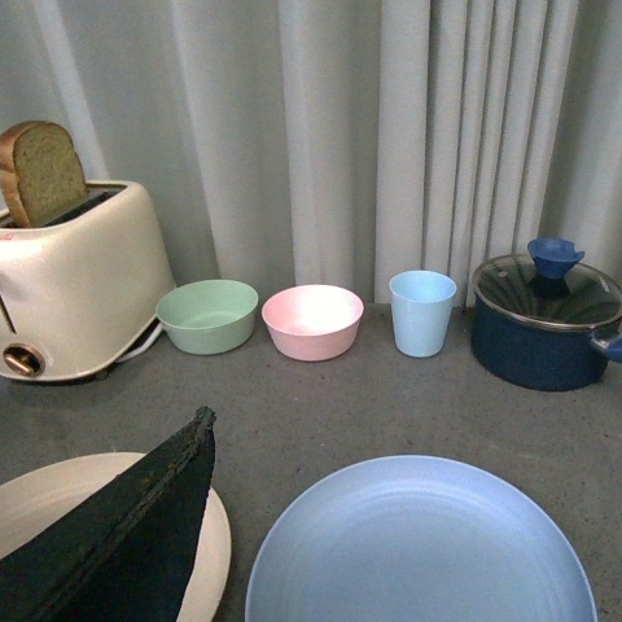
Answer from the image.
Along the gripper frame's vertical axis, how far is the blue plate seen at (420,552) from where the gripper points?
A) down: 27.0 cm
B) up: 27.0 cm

A

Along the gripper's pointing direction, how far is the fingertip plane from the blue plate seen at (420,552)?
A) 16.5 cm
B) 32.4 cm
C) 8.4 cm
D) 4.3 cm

A

